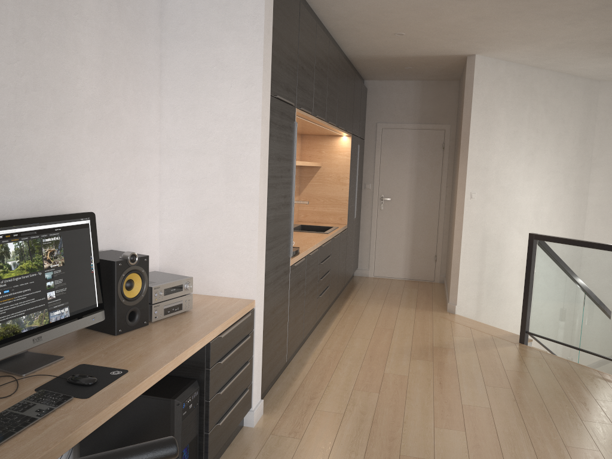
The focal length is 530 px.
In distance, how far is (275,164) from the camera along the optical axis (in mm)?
3184

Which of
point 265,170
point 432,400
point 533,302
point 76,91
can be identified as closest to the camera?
point 76,91

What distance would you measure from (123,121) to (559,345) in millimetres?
4467

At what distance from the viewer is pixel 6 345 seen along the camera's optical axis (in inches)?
70.3

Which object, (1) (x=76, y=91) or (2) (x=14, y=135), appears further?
(1) (x=76, y=91)

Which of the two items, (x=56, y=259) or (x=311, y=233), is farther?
(x=311, y=233)

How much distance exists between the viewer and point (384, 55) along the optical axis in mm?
5598

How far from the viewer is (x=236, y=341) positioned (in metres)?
2.72

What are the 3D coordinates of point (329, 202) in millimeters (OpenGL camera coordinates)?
(278, 320, -6236)

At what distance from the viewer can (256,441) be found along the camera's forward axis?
9.53 feet

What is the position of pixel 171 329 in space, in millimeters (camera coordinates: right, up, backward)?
(-612, -452, -2406)

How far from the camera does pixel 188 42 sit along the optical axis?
291 centimetres

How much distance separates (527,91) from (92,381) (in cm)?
555

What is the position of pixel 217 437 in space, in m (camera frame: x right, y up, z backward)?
(-0.43, -1.00, -2.55)

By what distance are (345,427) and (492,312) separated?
11.3 feet

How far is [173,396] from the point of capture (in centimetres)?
222

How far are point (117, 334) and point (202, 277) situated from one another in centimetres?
81

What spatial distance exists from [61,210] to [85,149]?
309 millimetres

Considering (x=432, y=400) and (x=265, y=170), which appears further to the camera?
(x=432, y=400)

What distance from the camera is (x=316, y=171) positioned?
623 cm

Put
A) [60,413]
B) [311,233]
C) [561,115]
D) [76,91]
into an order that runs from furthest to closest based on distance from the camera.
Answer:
[561,115], [311,233], [76,91], [60,413]

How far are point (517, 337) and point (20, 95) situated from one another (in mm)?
4511

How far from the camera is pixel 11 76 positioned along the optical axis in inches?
75.9
